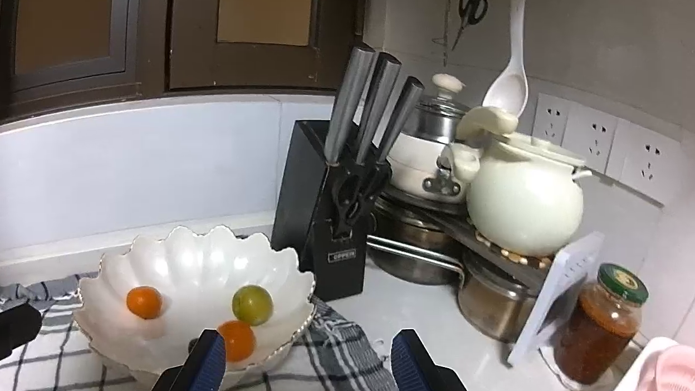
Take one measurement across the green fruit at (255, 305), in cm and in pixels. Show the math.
True size ≈ 5.0 cm
Edge pixels: (233, 295), (272, 314)
Size in the image = √((272 − 233)² + (314 − 295)²) = 43 px
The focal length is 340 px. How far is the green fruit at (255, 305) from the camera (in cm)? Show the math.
Distance from the camera = focal length × true size ÷ size in the image = 340 × 5.0 ÷ 43 = 39.5 cm
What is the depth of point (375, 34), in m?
0.542
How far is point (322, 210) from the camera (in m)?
0.413
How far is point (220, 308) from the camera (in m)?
0.430
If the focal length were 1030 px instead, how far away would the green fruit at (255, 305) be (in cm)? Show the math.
Distance from the camera = focal length × true size ÷ size in the image = 1030 × 5.0 ÷ 43 = 119.8 cm
